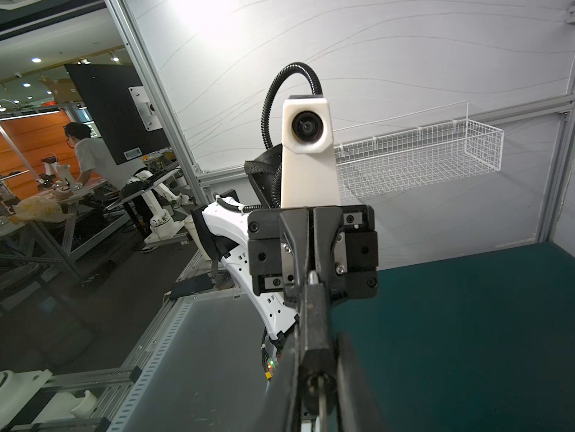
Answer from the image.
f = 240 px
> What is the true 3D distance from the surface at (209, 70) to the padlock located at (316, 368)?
69.6 centimetres
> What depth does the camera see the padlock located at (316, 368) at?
7.2 centimetres
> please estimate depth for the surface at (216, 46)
59.5 centimetres
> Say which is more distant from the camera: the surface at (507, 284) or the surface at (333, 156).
The surface at (507, 284)
